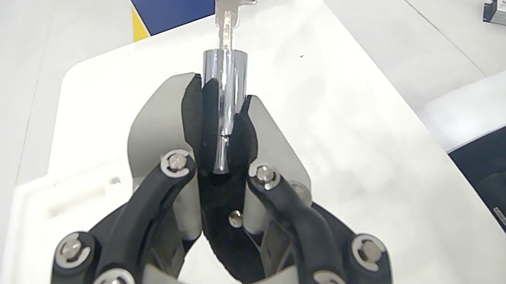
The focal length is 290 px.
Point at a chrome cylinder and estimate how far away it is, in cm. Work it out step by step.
Location: (228, 65)
Edge pixels: (218, 173), (226, 49)
Span in pixels = √((226 − 218)² + (173 − 49)²) = 124 px
Physical span ≈ 5.0 cm
Depth = focal length × physical span / span in pixels = 290 × 5.0 / 124 = 11.7 cm
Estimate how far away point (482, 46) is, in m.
1.14
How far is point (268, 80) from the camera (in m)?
0.51
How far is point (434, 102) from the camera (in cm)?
71.7
